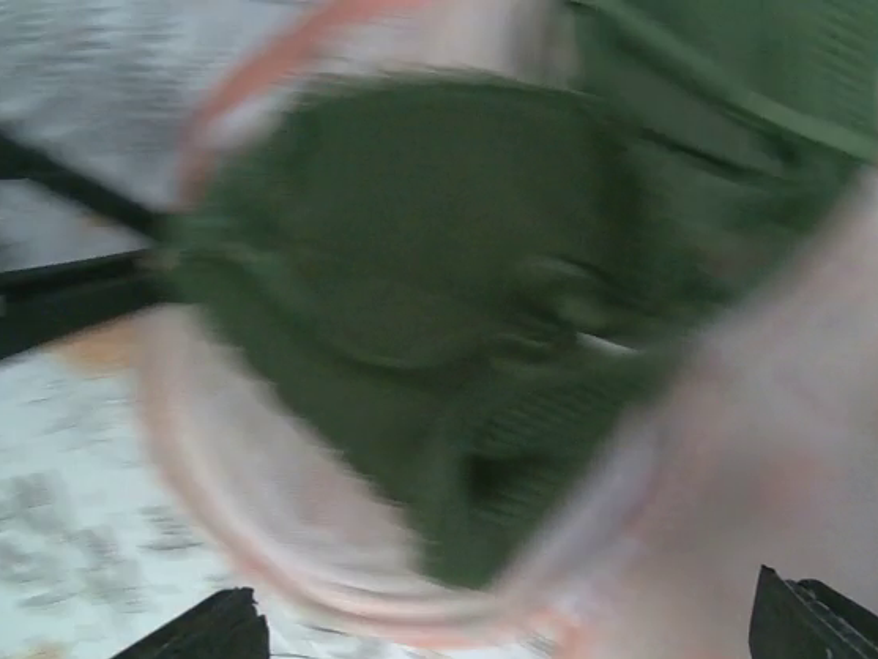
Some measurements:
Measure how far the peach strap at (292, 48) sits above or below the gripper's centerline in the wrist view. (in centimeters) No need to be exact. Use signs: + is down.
-8
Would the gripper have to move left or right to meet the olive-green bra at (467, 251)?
left
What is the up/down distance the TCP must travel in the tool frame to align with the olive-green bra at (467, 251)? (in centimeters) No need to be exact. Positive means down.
-2
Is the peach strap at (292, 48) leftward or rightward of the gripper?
left
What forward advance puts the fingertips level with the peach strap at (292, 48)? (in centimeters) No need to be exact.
23
